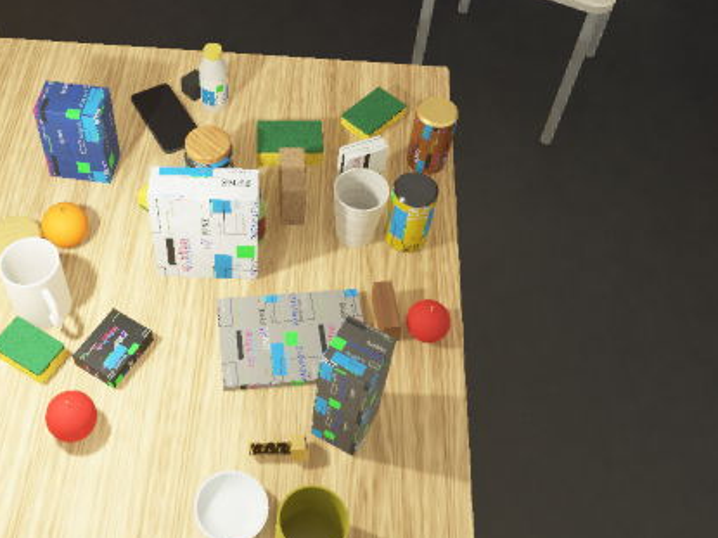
Say the depth of the surface at 286,384. (in feet) -> 4.2 ft.
Next, the distance between the book at 279,336 and the bowl at 230,507. (in feet) -> 0.8 ft.
Looking at this photo, what's the depth of the phone at 165,116? (in feet) -> 5.0 ft.
What's the distance from my viewpoint to the surface at 365,90? (in feet) -> 5.3 ft.
Estimate how far from the lens the surface at 632,300 is. (in feet) -> 7.2 ft.
Measure the straight-line distance from the surface at 632,300 to the bottle at 213,78. (in feet) -> 3.8 ft.
Who is nearer to the camera, the bowl at 230,507 or the bottle at 213,78? -> The bowl.
Range to the book at 279,336? (in feet) -> 4.3 ft.
